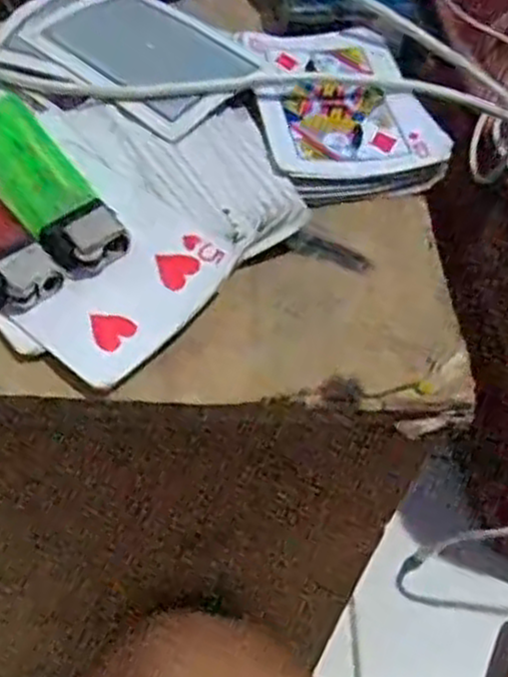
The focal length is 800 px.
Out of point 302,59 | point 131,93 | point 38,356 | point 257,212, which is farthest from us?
point 302,59

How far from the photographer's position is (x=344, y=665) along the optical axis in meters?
0.52

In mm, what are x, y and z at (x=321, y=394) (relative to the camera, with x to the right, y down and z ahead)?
(20, 16, 237)

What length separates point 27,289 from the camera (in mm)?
236

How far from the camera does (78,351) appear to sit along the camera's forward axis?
234mm

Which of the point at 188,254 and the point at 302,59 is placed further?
the point at 302,59

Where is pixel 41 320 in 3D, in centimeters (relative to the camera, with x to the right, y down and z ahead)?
(-6.4, -0.5, 24.0)

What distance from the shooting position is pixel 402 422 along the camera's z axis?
241 mm

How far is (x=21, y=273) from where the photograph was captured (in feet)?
0.78

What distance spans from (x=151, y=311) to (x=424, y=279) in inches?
10.25

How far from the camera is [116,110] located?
0.946 ft

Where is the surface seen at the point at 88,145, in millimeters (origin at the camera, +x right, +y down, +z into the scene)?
(-58, -68, 278)

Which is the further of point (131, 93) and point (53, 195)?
point (131, 93)

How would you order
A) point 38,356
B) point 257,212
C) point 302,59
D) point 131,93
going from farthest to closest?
1. point 302,59
2. point 131,93
3. point 257,212
4. point 38,356

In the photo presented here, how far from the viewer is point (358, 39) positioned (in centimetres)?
33.6

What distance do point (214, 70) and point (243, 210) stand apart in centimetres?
7.9

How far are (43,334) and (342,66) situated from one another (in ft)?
0.56

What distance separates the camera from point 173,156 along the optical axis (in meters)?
0.28

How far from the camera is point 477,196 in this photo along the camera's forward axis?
0.50m

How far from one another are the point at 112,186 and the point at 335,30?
138mm

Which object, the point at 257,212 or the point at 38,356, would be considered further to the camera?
the point at 257,212

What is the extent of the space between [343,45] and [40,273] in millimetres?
173

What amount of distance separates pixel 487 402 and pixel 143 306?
27.7 cm
